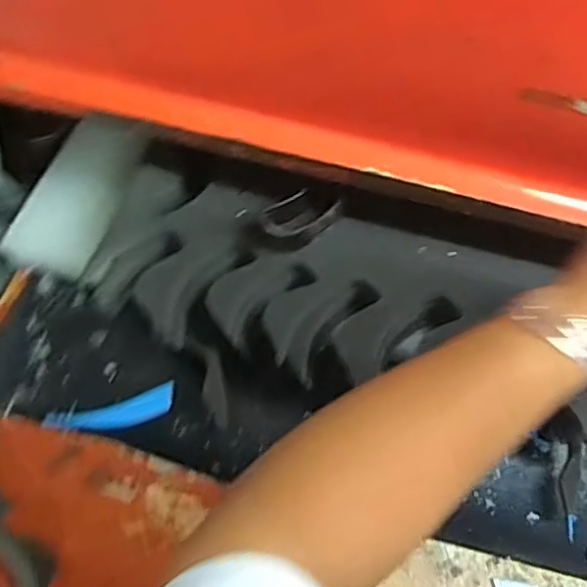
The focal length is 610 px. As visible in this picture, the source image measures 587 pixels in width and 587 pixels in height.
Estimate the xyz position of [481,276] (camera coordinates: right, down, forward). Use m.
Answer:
(0.154, -0.014, 0.480)

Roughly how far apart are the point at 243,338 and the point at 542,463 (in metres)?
0.28

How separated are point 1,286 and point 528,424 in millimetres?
514

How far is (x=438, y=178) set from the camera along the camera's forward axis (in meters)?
0.44

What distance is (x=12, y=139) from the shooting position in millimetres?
683

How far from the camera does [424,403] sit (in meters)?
0.31

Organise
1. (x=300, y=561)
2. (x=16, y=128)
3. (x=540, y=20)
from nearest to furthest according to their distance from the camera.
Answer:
(x=300, y=561) < (x=540, y=20) < (x=16, y=128)

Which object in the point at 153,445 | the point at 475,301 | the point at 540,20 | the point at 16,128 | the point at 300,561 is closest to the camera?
the point at 300,561

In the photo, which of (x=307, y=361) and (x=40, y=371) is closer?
(x=307, y=361)

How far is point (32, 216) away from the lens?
59.1 cm

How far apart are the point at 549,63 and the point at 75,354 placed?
45.8 cm

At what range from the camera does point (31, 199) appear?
0.59 metres

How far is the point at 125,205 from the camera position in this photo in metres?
0.56

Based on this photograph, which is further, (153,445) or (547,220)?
(153,445)

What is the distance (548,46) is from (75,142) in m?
0.43

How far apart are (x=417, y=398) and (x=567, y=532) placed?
0.27 meters

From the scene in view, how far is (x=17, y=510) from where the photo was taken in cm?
49.5

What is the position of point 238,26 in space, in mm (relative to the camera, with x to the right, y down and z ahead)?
(-35, -177, 397)

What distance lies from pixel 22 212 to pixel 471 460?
465mm

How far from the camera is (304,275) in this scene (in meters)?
0.50

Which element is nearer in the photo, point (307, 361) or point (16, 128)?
point (307, 361)

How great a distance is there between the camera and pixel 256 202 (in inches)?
20.83

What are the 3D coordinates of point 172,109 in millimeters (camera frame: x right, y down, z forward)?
(-86, -137, 455)
